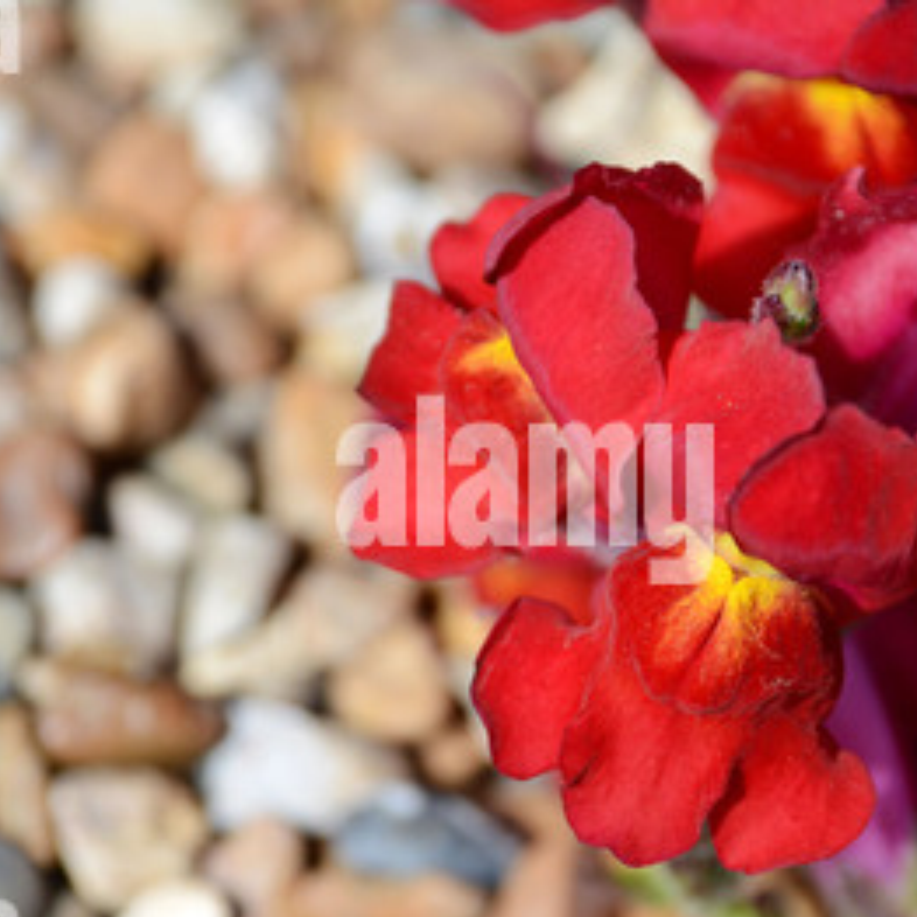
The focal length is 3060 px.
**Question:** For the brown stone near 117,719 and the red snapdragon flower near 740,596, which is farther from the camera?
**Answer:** The brown stone

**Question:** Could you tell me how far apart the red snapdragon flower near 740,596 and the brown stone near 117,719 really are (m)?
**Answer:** About 0.071 m

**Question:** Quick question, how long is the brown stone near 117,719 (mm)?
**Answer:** About 15 mm

